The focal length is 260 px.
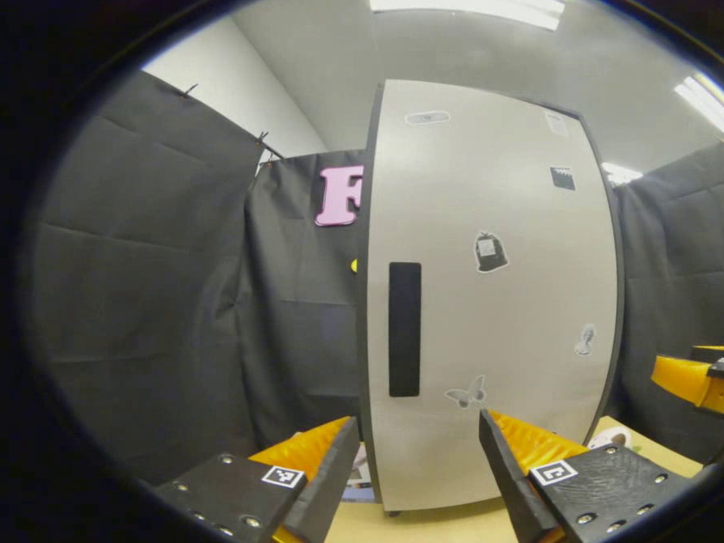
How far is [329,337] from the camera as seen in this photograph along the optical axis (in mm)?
932

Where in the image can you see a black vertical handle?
(405, 328)

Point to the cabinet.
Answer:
[490, 311]

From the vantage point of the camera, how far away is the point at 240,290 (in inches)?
39.50

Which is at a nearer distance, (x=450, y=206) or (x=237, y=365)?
(x=450, y=206)

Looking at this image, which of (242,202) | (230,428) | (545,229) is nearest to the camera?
(545,229)

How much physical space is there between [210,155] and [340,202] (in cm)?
65.2

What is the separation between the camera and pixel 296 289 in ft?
3.26

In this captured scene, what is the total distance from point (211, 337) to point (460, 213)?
3.139 ft

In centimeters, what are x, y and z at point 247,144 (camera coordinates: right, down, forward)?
(-61.7, -72.4, 108.2)

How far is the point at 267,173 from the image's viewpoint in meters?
1.20

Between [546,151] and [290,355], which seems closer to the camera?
[546,151]

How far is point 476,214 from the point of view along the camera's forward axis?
11.56 inches

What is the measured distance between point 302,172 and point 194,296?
800mm

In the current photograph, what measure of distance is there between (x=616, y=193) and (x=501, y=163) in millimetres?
1011

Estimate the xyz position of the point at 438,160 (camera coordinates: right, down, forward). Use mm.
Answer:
(95, -171, 308)

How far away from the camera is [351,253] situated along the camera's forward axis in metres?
1.03

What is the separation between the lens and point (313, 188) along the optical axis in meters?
1.14

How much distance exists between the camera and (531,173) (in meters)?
0.28
